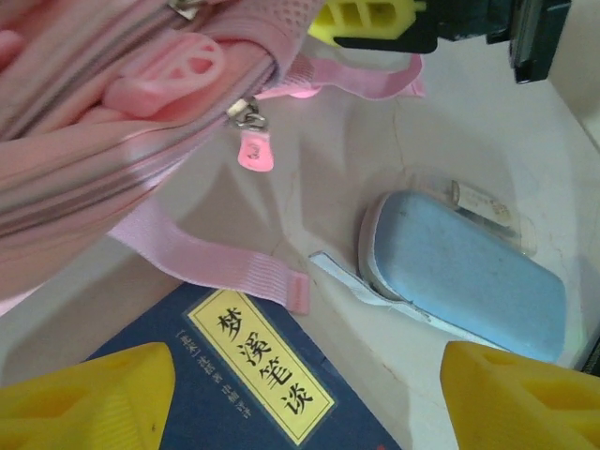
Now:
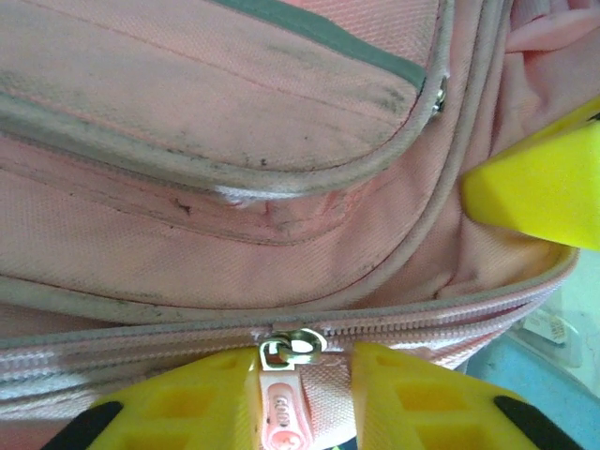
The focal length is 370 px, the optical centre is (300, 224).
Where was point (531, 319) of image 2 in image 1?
[467, 198]
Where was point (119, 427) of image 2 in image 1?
on the gripper
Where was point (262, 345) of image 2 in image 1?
moved
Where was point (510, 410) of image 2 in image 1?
on the gripper
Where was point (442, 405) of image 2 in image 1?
on the gripper
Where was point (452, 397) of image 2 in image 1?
on the gripper
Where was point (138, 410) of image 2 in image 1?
on the gripper
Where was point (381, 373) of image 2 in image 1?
on the gripper
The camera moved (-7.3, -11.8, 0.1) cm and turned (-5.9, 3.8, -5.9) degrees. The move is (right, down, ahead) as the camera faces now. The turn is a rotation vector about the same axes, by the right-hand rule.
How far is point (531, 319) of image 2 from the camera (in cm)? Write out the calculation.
Match in image 1: (467, 198)
Lens distortion: small
Without the rotation = (467, 198) rotated by (5.9, -3.8, 5.9) degrees = (443, 176)
Parallax in y = 176 - 319 = -143 px
Pixels from centre = 176 - 224 = -48 px
Depth = (focal length * move down - pixels from centre * move ahead) / parallax = (370 * (-11.8) - (-48) * 0.1) / (-143) = (-4366 - (-4.8)) / (-143) = -4361.2 / (-143) = 30.5 cm
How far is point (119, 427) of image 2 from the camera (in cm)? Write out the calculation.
Match in image 1: it moves with the camera, so can't triangulate
Depth ~ 5.7 cm
